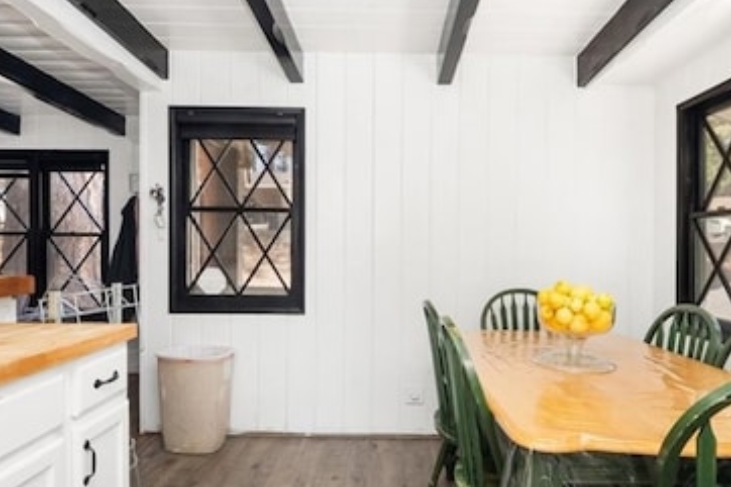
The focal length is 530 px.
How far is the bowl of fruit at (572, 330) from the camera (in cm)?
185.8
